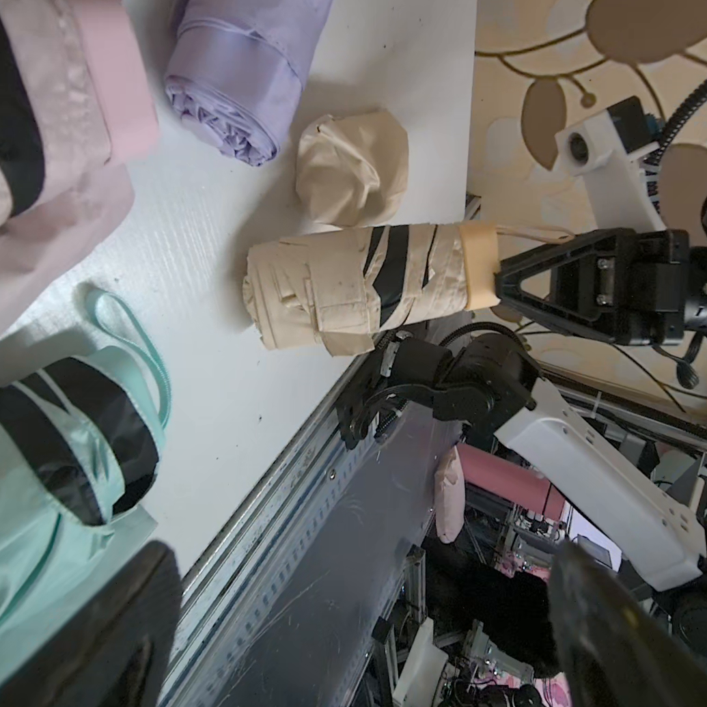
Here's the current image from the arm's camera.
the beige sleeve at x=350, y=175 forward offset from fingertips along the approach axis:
23.3 cm
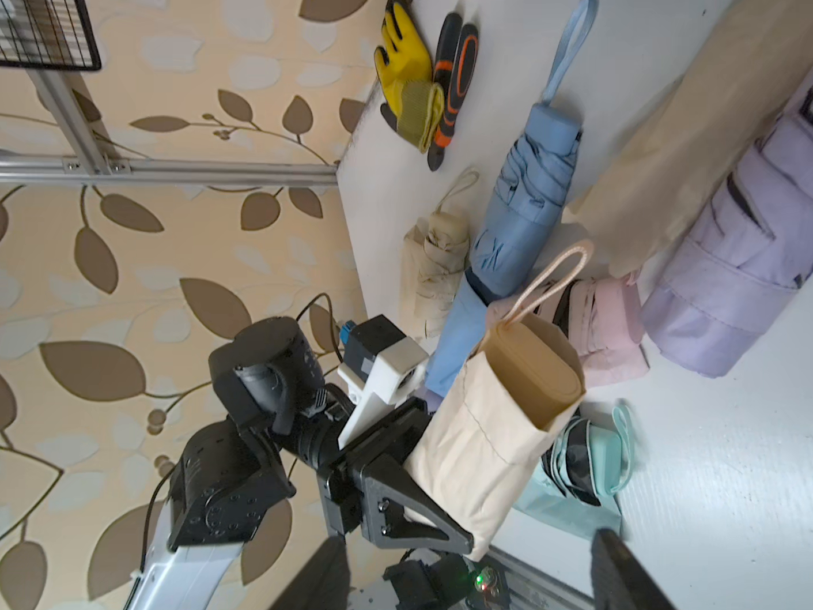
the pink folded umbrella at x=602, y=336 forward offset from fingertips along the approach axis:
22.1 cm
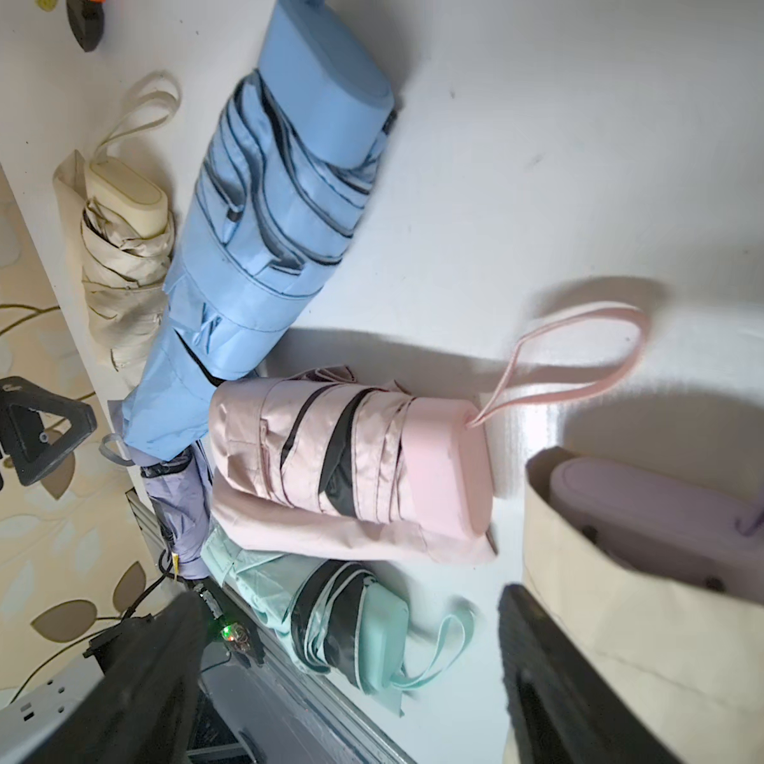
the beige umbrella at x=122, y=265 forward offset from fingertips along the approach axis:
21.5 cm
